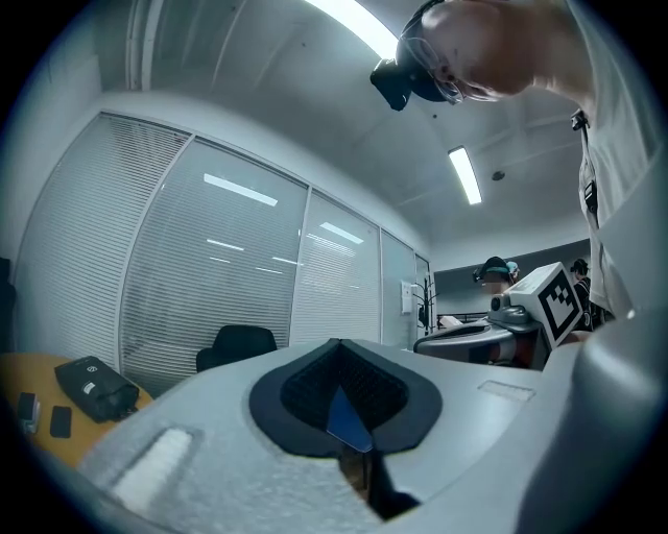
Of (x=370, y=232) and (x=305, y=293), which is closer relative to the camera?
(x=305, y=293)

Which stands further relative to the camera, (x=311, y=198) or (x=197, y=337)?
(x=311, y=198)

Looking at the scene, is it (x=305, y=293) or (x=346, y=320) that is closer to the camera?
(x=305, y=293)

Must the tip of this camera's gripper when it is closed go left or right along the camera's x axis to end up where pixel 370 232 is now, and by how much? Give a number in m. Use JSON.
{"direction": "right", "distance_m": 0.420}

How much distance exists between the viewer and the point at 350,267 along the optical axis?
60.43 inches

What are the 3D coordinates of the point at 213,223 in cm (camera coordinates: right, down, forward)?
(-77.4, -26.1, 84.0)

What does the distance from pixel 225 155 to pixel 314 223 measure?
0.919 m

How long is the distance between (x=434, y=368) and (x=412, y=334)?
2596mm

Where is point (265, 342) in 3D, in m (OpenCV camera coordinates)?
(-0.392, 0.442, 0.794)

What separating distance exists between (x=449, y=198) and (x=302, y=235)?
291.5 cm

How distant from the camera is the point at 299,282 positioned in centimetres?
115.7

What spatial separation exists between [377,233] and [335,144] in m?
1.306

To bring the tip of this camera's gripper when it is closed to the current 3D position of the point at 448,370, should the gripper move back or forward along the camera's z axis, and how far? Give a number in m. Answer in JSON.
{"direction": "back", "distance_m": 0.054}

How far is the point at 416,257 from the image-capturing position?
2838mm

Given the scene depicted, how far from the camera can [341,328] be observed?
4.348 ft

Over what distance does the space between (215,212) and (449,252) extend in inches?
155.48

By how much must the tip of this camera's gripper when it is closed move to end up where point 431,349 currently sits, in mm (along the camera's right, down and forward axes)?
(93, 36, 27)

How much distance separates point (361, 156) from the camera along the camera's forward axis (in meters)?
2.053

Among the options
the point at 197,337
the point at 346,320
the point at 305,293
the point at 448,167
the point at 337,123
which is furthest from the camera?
the point at 448,167

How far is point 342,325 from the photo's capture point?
134.0 centimetres

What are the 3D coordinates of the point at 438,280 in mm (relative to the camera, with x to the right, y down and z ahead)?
(2446, 365, 3315)

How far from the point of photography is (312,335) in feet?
3.717

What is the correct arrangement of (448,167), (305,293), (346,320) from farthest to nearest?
(448,167)
(346,320)
(305,293)

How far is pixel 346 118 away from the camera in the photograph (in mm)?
1594

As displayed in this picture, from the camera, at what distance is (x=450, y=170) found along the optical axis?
199.8 centimetres

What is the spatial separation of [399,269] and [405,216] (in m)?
1.209

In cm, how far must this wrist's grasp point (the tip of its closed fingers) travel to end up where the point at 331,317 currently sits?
123.4
